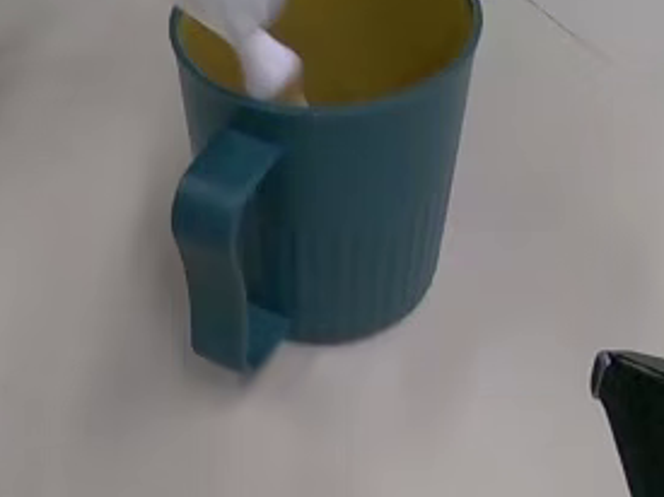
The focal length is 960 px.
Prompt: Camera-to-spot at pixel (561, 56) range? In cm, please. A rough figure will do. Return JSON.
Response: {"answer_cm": 39}

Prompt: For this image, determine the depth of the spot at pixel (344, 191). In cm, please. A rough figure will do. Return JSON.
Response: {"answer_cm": 24}

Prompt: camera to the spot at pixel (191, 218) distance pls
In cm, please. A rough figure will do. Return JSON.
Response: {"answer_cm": 22}

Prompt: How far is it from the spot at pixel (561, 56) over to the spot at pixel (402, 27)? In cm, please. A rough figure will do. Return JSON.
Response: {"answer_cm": 14}

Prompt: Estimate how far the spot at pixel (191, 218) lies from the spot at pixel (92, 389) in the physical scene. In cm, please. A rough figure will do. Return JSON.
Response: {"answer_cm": 8}

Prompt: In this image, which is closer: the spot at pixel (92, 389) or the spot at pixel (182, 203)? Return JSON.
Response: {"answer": "spot at pixel (182, 203)"}

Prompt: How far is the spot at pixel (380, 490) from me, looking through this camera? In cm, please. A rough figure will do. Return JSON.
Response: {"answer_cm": 25}

